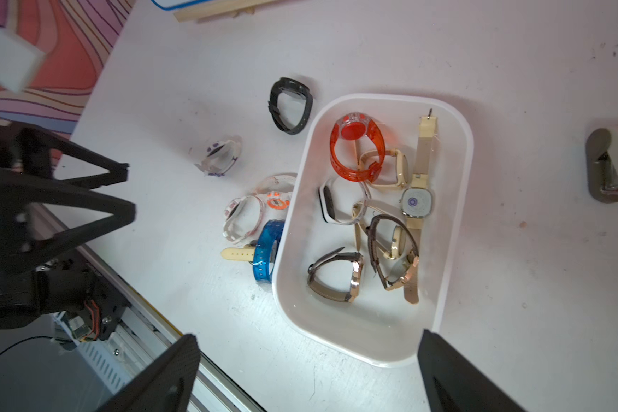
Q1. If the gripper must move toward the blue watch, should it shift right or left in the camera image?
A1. left

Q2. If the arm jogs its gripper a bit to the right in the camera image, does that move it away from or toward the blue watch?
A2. away from

